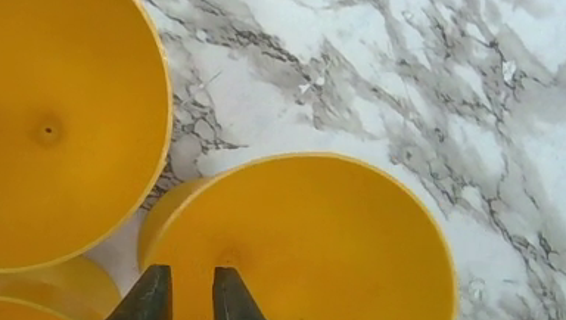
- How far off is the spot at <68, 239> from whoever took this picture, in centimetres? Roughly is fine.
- 16 centimetres
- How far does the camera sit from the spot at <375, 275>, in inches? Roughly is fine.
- 8 inches
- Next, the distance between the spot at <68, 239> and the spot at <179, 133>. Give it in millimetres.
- 167 millimetres
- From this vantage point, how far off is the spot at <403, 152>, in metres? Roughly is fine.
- 0.35 metres
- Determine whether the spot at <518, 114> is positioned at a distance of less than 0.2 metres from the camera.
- no
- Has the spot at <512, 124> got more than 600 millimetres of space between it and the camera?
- no
